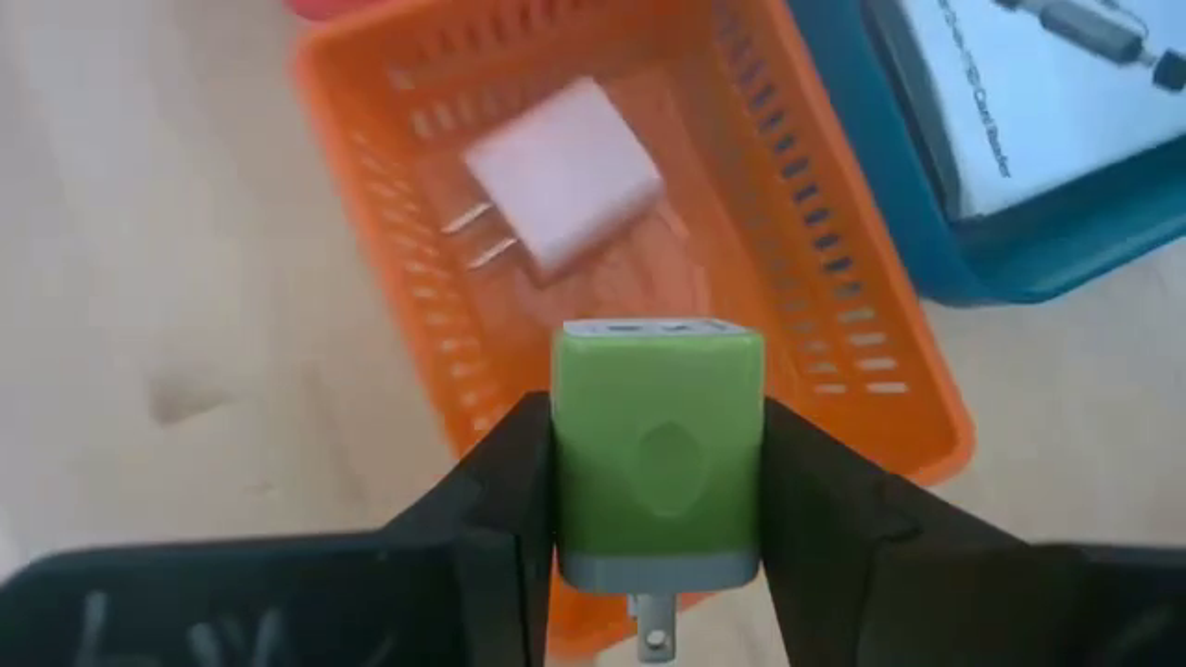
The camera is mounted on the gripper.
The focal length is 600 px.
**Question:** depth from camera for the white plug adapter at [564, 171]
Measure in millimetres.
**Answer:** Estimated at 167 millimetres.

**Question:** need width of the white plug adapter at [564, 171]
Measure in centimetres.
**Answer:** That'd be about 4.3 centimetres.

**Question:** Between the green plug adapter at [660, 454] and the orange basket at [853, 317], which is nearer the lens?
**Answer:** Going with the green plug adapter.

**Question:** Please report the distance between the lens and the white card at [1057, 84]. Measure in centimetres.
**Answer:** 19.9 centimetres, roughly.

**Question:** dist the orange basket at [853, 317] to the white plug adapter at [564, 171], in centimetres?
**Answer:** That's roughly 9.3 centimetres.

